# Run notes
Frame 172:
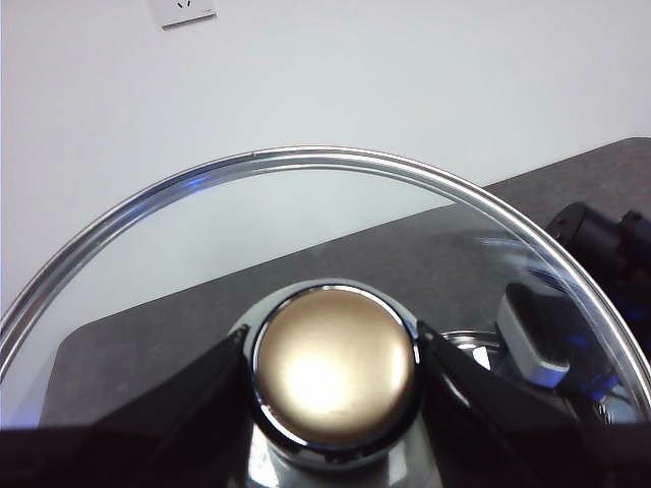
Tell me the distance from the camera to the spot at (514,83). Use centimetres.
94.0 centimetres.
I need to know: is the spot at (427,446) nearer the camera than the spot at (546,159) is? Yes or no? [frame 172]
Yes.
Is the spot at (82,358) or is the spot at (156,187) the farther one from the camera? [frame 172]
The spot at (82,358).
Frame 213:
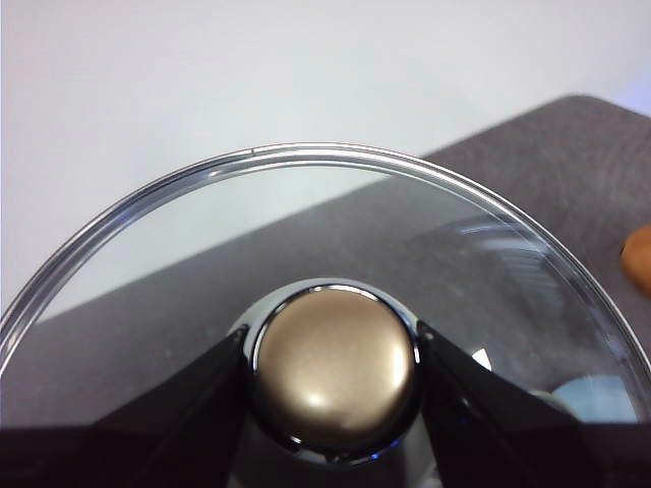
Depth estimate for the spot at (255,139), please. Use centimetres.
76.0 centimetres.
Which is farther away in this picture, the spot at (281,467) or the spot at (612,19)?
The spot at (612,19).
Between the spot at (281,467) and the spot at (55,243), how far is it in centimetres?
73.1 centimetres.
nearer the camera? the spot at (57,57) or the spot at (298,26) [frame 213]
The spot at (57,57).
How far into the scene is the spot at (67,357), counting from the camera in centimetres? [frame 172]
82.9 centimetres.
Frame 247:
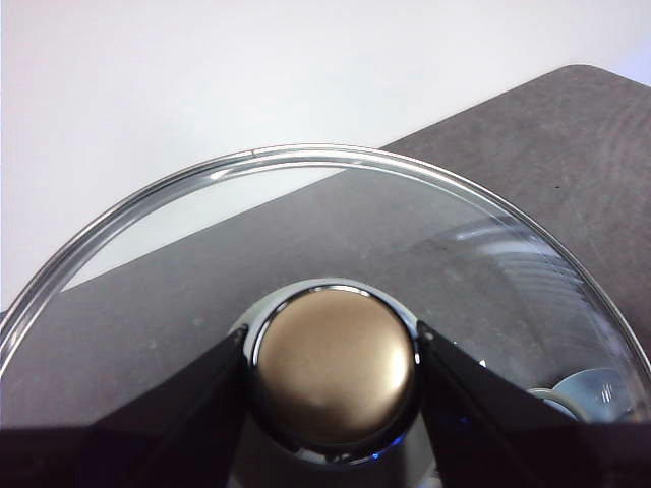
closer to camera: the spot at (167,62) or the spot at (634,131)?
The spot at (167,62).
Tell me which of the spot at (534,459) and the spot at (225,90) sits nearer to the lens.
The spot at (534,459).
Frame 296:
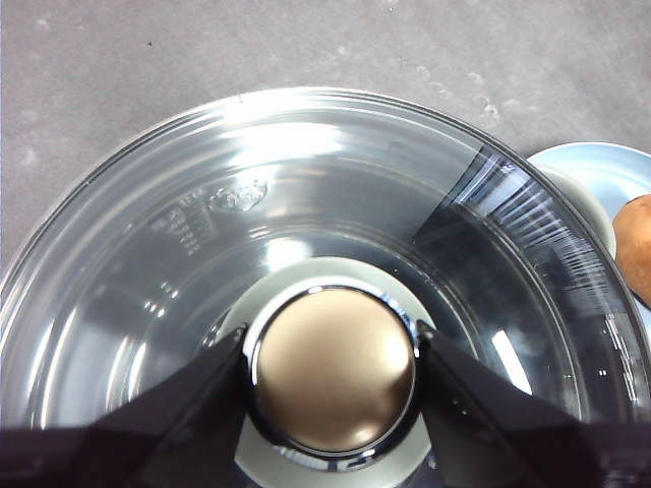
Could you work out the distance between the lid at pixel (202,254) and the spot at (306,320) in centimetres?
8.1 centimetres.
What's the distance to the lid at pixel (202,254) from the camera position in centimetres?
17.9 centimetres.
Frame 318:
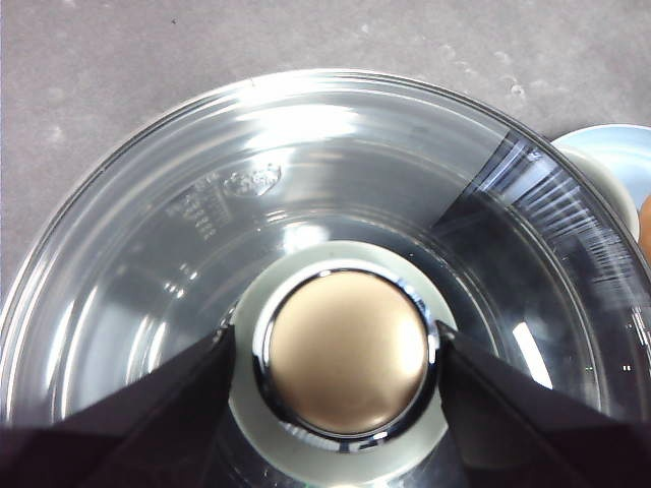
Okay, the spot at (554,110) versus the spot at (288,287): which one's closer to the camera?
The spot at (288,287).
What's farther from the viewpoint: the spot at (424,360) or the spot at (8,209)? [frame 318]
The spot at (8,209).
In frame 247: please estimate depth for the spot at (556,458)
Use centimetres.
6.1 centimetres.
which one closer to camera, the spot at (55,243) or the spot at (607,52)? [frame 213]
The spot at (55,243).
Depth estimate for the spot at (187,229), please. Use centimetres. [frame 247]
80.6 centimetres.
